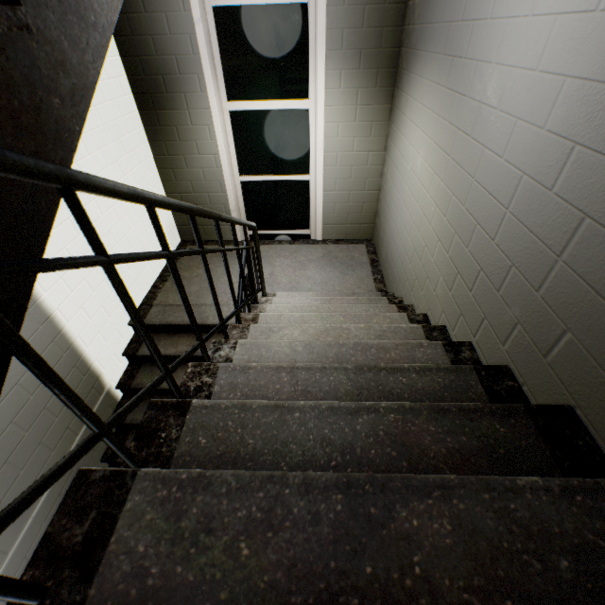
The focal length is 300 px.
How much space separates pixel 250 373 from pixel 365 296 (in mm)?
2239

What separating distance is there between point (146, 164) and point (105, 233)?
129 centimetres

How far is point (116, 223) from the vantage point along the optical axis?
10.6 ft

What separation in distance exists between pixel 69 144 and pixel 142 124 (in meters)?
3.73

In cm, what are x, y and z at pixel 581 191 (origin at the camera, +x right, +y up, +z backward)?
(94, 37, -101)

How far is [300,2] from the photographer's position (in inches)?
121

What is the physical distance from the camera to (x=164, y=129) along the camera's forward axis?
373cm

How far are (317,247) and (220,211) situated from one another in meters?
1.51

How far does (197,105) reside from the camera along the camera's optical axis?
3.56 m

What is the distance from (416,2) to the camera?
266cm

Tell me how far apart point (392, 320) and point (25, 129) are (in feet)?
7.26

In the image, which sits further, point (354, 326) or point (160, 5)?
point (160, 5)

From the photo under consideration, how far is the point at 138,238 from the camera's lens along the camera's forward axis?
3627mm

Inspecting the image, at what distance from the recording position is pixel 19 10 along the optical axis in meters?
0.62

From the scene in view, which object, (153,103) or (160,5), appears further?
(153,103)

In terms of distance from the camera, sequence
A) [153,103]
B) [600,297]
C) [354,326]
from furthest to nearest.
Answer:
[153,103] → [354,326] → [600,297]

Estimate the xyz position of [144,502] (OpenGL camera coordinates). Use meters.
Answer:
(-0.38, -0.47, -0.72)

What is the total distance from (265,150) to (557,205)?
12.0ft

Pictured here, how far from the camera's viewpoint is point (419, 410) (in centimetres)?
106

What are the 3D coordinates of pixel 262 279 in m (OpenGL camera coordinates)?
(-0.42, 0.24, -3.13)

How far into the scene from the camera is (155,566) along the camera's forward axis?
63 centimetres

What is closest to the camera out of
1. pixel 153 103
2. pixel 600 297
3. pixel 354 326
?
pixel 600 297

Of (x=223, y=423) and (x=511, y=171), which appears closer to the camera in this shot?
(x=223, y=423)
